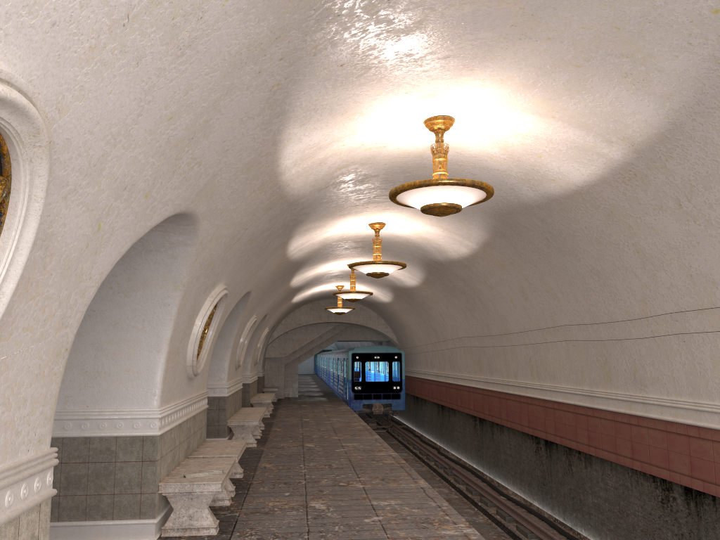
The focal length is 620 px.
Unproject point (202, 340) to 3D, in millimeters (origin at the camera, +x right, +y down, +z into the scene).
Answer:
(-2034, 910, 8033)

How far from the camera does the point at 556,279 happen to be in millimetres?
9038

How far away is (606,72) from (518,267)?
5400 mm

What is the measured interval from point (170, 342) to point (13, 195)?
13.3 ft

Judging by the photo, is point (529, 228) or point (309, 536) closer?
point (309, 536)

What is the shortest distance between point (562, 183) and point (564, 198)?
0.34 metres

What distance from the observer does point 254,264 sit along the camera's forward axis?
9142mm

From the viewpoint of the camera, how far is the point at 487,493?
38.8ft

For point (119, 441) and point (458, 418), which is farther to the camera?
point (458, 418)

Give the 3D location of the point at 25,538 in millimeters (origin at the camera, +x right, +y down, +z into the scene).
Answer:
(-1669, 1339, 3112)

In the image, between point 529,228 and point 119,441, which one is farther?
point 529,228

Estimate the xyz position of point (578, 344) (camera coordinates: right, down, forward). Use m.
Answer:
(3.24, 1.10, 9.25)

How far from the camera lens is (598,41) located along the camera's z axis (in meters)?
4.42

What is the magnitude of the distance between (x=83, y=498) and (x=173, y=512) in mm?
850

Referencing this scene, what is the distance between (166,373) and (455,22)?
431cm

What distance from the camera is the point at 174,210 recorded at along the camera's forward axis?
175 inches

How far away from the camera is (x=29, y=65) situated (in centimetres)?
212

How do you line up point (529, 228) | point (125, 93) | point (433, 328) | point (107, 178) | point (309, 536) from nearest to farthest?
point (125, 93)
point (107, 178)
point (309, 536)
point (529, 228)
point (433, 328)

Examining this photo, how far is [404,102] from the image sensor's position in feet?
18.2

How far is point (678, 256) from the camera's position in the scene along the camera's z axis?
6.26 m

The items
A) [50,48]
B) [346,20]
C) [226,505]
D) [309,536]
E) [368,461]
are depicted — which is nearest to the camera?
[50,48]

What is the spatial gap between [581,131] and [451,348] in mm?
11630

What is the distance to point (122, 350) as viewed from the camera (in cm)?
613
